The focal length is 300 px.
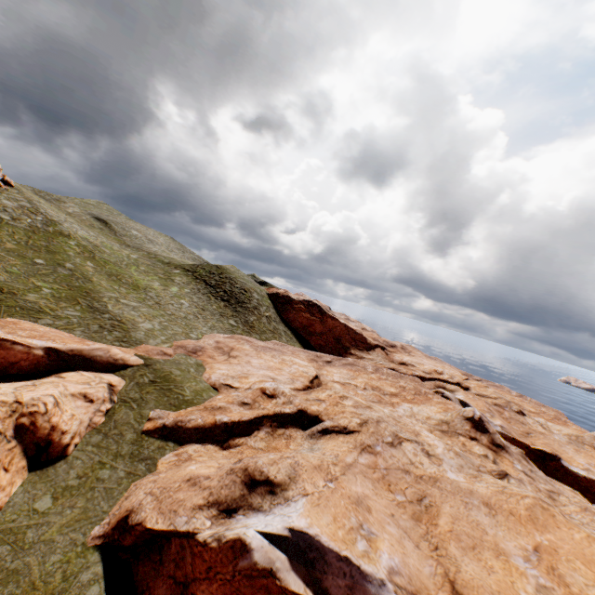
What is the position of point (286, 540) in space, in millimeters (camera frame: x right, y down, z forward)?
(-449, 10208, 12492)

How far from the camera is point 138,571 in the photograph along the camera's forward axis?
13562mm

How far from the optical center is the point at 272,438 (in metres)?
22.1

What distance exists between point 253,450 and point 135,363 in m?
12.6

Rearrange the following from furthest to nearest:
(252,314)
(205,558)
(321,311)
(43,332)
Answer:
(321,311), (252,314), (43,332), (205,558)

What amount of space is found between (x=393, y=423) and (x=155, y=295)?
3293 cm

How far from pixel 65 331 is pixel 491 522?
33.9 meters

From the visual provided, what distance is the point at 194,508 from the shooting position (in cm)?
1421

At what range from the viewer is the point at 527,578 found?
48.9ft

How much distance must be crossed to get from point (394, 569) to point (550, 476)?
121ft

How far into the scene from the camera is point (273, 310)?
187 ft

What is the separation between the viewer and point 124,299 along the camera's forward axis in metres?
34.1

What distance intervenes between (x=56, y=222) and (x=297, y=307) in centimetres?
4056

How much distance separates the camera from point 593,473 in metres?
36.0

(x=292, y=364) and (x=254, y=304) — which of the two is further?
(x=254, y=304)

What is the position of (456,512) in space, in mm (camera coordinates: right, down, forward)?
(9973, 13463, 18609)

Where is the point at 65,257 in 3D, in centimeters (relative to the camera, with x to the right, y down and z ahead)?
(-2800, -477, 3591)

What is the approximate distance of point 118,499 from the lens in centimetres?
1605

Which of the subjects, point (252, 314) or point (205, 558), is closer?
point (205, 558)

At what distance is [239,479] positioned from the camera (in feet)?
50.6

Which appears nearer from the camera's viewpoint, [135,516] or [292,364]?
[135,516]

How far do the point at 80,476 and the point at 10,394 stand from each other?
5838mm

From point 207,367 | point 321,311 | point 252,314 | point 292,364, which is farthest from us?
point 321,311
